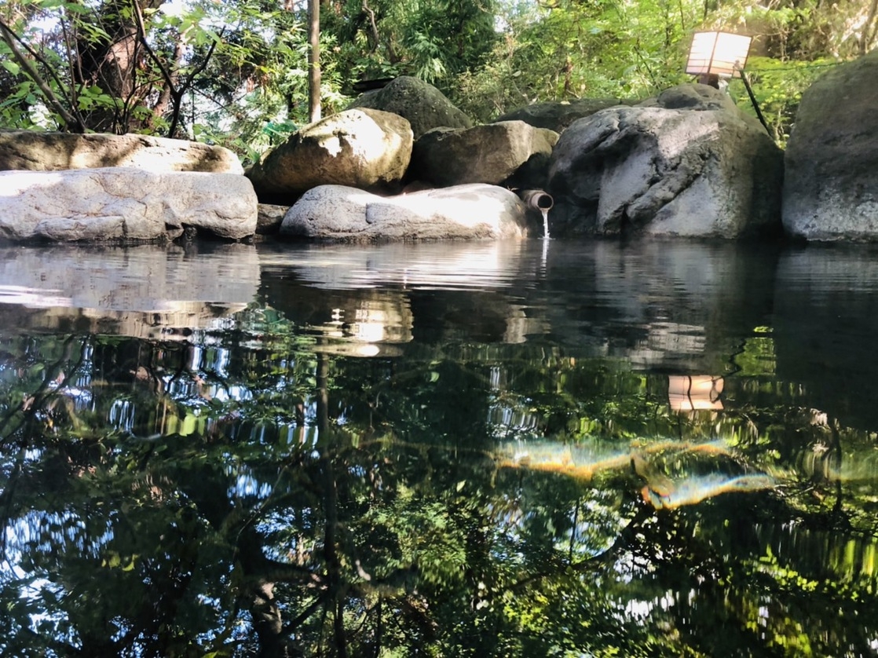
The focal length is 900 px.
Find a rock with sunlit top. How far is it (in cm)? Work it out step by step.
Position in the image: (406, 215)
Edges: (284, 217), (523, 213)
Size in pixels = √((523 − 284)² + (217 − 213)²) = 239 px
Actual size ≈ 120.0 cm
Distance from the camera = focal length × actual size ÷ size in pixels = 900 × 120.0 ÷ 239 = 451.9 cm
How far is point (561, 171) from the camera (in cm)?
498.5
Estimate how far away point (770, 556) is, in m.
1.574
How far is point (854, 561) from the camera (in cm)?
157.2
